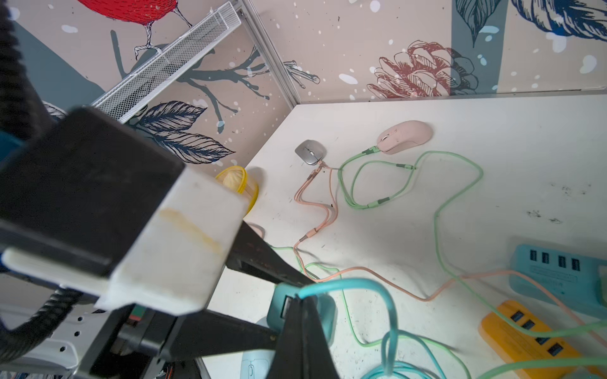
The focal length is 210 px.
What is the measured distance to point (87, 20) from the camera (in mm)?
475

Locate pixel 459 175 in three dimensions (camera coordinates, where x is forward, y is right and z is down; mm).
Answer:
(375, 278, -19)

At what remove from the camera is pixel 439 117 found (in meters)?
0.471

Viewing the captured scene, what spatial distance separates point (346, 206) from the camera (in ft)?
1.481

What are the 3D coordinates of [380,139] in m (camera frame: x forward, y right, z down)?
(0.481, 0.178, -0.100)

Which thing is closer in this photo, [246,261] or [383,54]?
[246,261]

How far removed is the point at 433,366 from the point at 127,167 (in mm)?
353

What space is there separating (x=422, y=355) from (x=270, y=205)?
413 millimetres

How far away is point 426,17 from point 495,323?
52.3 cm

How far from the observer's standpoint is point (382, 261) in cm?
35.4

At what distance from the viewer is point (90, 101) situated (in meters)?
0.505

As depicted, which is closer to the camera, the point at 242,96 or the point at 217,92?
the point at 217,92

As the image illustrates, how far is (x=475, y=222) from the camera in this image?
0.323 meters

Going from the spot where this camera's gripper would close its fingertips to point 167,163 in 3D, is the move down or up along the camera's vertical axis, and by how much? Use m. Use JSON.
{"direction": "up", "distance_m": 0.056}

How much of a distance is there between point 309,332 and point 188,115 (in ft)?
2.368

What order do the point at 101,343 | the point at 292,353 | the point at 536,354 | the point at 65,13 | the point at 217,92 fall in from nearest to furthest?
the point at 292,353 → the point at 101,343 → the point at 536,354 → the point at 65,13 → the point at 217,92

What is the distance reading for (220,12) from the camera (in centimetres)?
59.2

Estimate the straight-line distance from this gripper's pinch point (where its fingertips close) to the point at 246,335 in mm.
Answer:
41

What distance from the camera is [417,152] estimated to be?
0.446m

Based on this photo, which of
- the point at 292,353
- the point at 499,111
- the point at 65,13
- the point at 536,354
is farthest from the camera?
the point at 65,13

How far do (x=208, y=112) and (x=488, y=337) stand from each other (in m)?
0.780

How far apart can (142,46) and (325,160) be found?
54.6 centimetres

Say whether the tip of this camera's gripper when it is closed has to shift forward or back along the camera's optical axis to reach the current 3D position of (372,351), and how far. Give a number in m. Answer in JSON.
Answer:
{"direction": "forward", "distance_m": 0.196}

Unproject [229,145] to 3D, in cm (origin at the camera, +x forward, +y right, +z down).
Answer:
(76.1, -25.7, -14.0)

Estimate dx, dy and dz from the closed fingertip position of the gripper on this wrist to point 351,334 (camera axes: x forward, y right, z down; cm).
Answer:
(21.9, 7.2, 15.3)

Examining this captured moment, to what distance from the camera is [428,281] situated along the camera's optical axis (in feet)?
1.008
